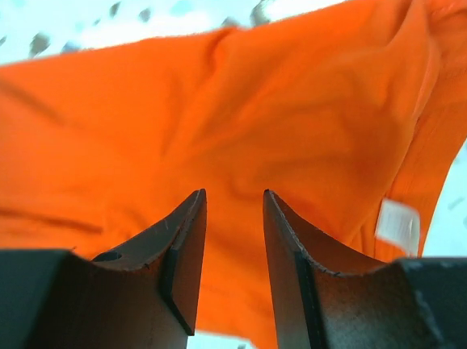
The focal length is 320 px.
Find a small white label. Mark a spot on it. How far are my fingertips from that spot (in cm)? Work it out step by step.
Where the fingertips would meet: pixel (233, 198), depth ≈ 14.9 cm
Small white label: pixel (397, 228), depth ≈ 18.6 cm
Forward = object depth − fingertip depth = 18.6 − 14.9 = 3.7 cm
Right of the fingertips ≈ 9.7 cm
Down from the fingertips ≈ 2.2 cm
Distance = √(forward² + right² + down²) = √(3.7² + 9.7² + 2.2²) = 10.6 cm
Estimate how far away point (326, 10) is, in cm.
15.4
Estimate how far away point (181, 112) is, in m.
0.189
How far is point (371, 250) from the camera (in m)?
0.202
